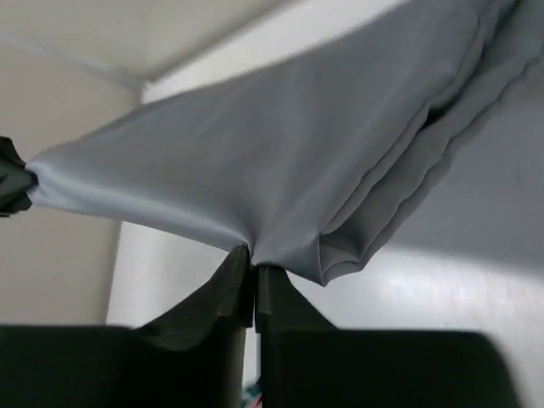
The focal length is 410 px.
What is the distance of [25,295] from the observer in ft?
2.645

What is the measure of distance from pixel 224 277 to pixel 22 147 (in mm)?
869

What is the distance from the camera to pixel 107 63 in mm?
880

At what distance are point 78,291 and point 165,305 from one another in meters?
0.302

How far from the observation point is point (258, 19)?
2.073 feet

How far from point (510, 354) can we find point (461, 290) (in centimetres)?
5.6

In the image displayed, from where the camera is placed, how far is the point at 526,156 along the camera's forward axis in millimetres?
310

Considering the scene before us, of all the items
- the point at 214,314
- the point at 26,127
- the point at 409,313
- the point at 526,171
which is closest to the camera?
the point at 214,314

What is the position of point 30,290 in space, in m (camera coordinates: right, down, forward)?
(-0.490, 0.176, 0.813)

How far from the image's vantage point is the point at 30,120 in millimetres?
825

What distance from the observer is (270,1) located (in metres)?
0.614

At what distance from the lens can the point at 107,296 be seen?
91.2 cm

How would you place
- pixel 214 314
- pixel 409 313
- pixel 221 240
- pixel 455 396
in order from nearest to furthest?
pixel 455 396, pixel 214 314, pixel 221 240, pixel 409 313

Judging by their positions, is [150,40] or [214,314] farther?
[150,40]

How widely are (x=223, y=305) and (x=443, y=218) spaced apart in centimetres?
30.5

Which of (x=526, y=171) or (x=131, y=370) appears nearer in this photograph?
(x=131, y=370)

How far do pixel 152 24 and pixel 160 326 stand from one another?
0.740 meters

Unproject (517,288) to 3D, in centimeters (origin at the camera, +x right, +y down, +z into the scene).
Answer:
(18.3, 6.3, 29.9)

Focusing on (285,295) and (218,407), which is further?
(285,295)

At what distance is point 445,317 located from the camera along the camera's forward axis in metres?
0.335

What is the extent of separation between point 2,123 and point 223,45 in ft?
1.552

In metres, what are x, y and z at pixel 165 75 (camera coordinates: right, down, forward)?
(-0.227, -0.273, 0.860)

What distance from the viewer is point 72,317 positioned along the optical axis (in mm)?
862
